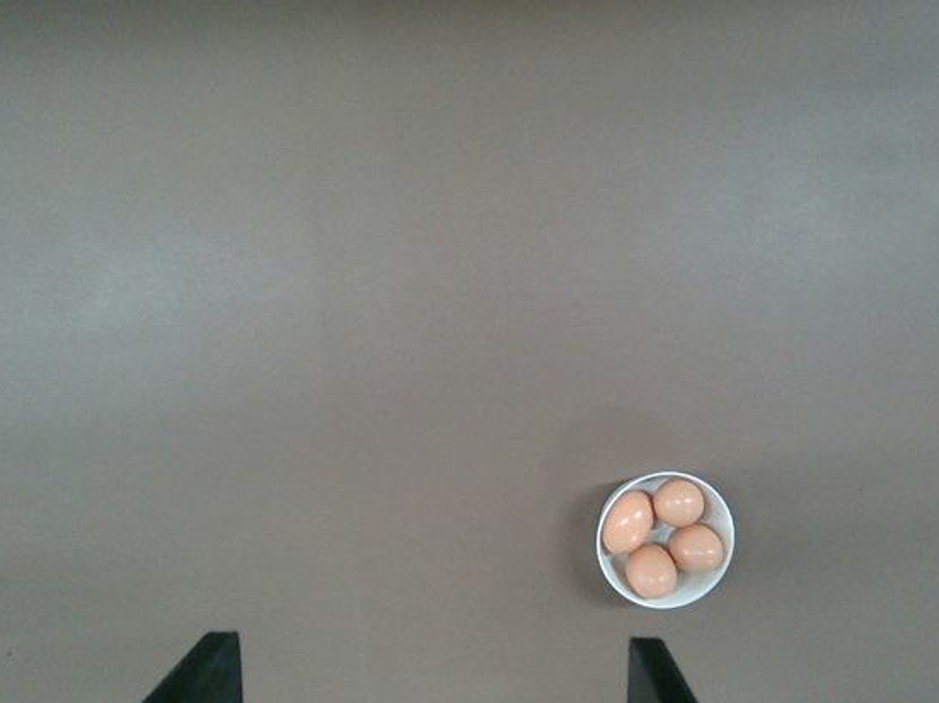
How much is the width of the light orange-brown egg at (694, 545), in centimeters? Maybe 4.2 cm.
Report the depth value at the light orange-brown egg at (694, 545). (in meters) Close to 0.559 m.
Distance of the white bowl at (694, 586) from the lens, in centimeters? It's roughly 56.6 cm from the lens.
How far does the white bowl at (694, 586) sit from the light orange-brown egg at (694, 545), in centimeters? It comes to 3.7 cm.
